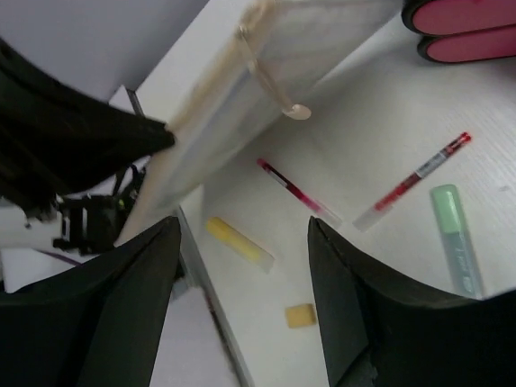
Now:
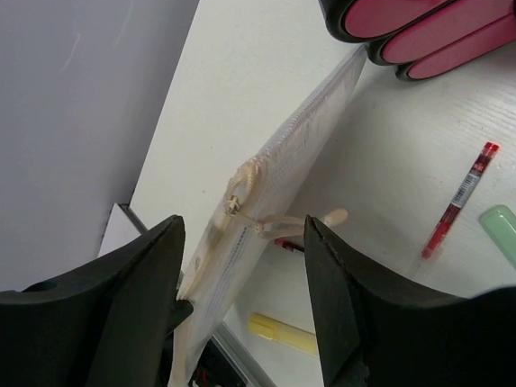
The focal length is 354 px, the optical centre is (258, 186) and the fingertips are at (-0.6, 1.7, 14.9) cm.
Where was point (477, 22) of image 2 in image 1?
[496, 20]
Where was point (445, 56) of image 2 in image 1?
[461, 44]
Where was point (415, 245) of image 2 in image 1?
[372, 197]
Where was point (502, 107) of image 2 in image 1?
[488, 108]
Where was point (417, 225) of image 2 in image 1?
[380, 182]
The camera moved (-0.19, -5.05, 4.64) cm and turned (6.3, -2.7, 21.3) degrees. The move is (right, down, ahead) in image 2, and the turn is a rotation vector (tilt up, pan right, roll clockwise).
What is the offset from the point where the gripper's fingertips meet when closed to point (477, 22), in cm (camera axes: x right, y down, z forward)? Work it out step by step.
Match in image 1: (496, 20)
Lens distortion: small
Corrected for the turn = (496, 20) rotated by (-6.3, 2.7, -21.3) degrees = (438, -14)
Shift in x = 438 - 477 = -39 px
Pixels from centre = 438 - 258 = 180 px
Depth = (focal length * move right - pixels from centre * move ahead) / shift = (354 * (-0.19) - 180 * 4.64) / (-39) = (-67.26 - 835.2) / (-39) = -902.46 / (-39) = 23.1 cm
Right of the camera: about 14.5 cm
Down from the camera: about -10.8 cm
From the fingertips = (right, down, depth) - fingertips = (14.5, -10.8, 23.1) - (-0.6, 1.7, 14.9) = (15.1, -12.5, 8.2) cm
Is that point where the fingertips would close? no
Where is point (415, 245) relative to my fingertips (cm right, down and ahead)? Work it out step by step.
Match in image 1: (372, 197)
Lens distortion: small
Corrected for the turn = (372, 197) rotated by (-6.3, 2.7, -21.3) degrees = (394, 190)
Shift in y = 190 - 245 = -55 px
Pixels from centre = 190 - 186 = 4 px
Depth = (focal length * move down - pixels from centre * move ahead) / shift = (354 * (-5.05) - 4 * 4.64) / (-55) = (-1787.7 - 18.56) / (-55) = -1806.26 / (-55) = 32.8 cm
Right of the camera = (x - centre x) * depth / focal length = (415 - 258) * 32.8 / 354 = 14.5 cm
Down from the camera = (y - centre y) * depth / focal length = (245 - 186) * 32.8 / 354 = 5.5 cm
From the fingertips = (right, down, depth) - fingertips = (14.5, 5.5, 32.8) - (-0.6, 1.7, 14.9) = (15.1, 3.8, 17.9) cm
Is that point where the fingertips would close? no
